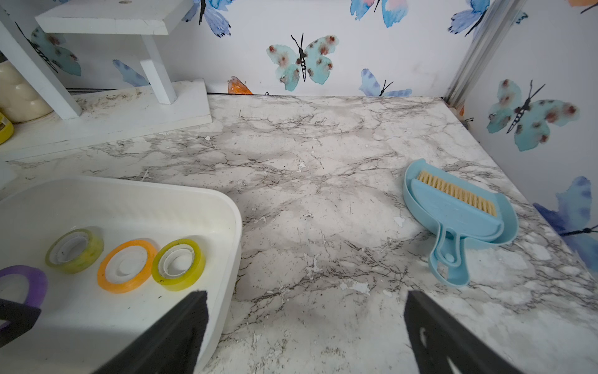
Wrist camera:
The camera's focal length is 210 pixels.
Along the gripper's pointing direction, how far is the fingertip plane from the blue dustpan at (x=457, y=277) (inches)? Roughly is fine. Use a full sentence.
Ignoring sideways offset, the blue dustpan at (x=457, y=277) is ahead of the fingertips along the approach axis by 3 in.

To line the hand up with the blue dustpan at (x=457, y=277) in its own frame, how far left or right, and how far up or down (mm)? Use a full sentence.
The in-plane displacement from the gripper axis to the blue dustpan at (x=457, y=277) amounts to 157 mm right and 83 mm down.

